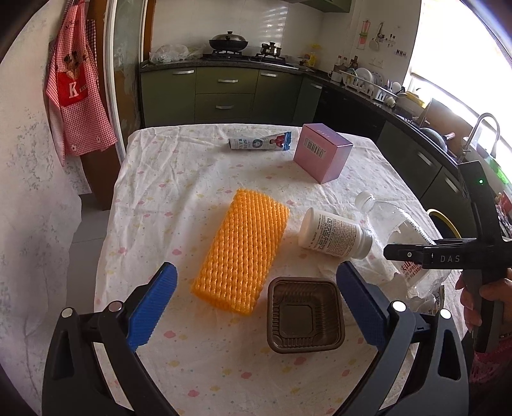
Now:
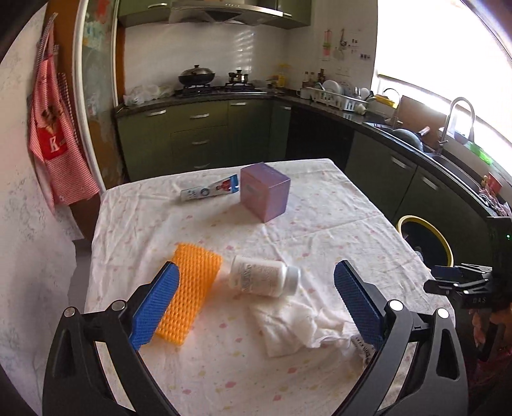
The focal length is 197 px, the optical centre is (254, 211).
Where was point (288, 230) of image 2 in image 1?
[343, 195]
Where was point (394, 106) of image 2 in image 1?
[423, 106]
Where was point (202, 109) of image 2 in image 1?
[231, 74]
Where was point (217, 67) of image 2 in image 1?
[248, 37]
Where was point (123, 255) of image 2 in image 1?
[157, 199]
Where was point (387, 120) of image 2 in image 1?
[414, 117]
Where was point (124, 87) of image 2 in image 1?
[150, 44]
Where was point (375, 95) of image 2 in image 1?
[406, 91]
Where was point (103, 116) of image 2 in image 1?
[128, 69]
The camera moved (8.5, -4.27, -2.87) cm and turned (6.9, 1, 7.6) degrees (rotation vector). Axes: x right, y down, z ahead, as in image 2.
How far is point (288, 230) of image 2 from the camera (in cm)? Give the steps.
Same point in image 1: (343, 195)
Lens distortion: too large to triangulate
Depth by eye ≈ 34.4 cm
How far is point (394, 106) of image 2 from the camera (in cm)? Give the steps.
Same point in image 1: (423, 106)
Lens distortion: too large to triangulate
Depth by eye ≈ 100.9 cm
